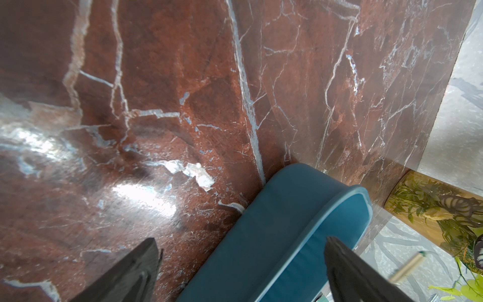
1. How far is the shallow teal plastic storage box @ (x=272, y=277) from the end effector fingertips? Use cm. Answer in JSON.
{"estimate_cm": 5.2}
